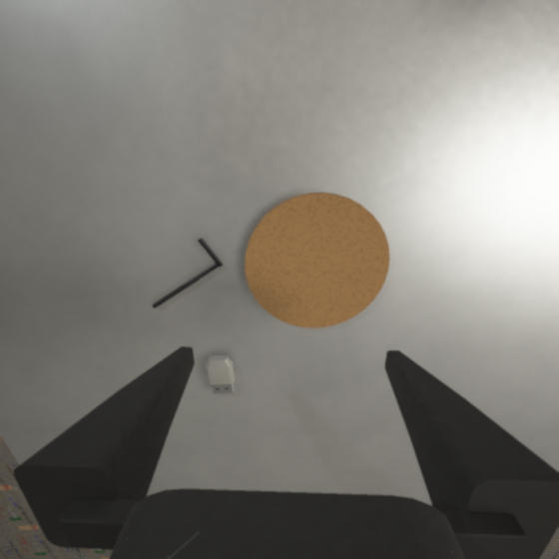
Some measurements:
How far apart sideways are the gripper tips and the plug, and in what direction (centimeters)? Format: JSON Positive means right.
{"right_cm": -4.8}

Check whether the end effector's approach axis comes within 3 centimeters of point (370, 206). Format: JSON
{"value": false}

Sideways and up-down adjustment to point the claw at the hex key (centimeters)? Format: JSON Count right and up as positive.
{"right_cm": -5.8, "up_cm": 2.3}

How far must the arm move sideways so the gripper is aligned with point (69, 166) (centimeters)? Format: JSON Positive means right.
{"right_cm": -12.0}

Before grasping the coaster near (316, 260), should you move the gripper right? Format: JSON
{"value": true}

Quick one: fingertip distance to point (521, 154) (centimeters)? Format: JSON
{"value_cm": 16.5}

